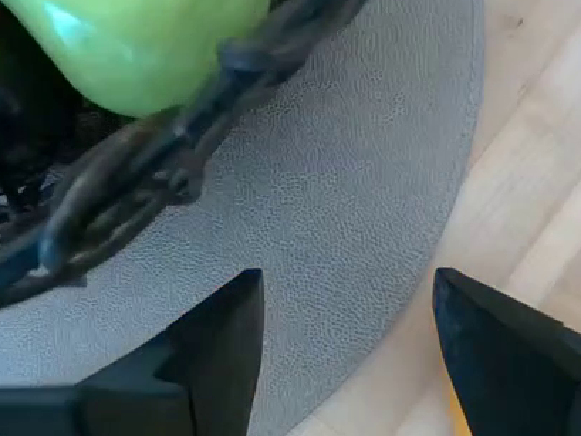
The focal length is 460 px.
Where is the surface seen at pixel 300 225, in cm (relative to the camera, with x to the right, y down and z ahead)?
(0.4, 0.3, 17.2)

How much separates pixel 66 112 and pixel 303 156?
8.1cm

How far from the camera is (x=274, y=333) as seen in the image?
0.560 ft

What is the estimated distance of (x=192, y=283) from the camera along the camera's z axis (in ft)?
0.577

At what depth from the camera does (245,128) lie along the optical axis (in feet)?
0.584

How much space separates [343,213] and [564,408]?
0.115 meters

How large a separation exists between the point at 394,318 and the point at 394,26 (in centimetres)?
10.9

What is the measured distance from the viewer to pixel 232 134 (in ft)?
0.585

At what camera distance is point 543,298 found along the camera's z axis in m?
0.161

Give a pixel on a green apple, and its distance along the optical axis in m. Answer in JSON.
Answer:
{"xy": [134, 39], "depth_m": 0.106}

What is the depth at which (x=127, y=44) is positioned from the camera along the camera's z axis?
0.353ft

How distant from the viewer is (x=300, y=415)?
0.168 meters

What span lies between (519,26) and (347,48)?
64 mm

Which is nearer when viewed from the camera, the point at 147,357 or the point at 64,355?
the point at 147,357

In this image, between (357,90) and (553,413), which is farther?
(357,90)

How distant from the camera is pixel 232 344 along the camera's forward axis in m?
0.079

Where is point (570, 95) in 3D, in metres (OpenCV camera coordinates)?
(0.102, -0.044, 0.164)
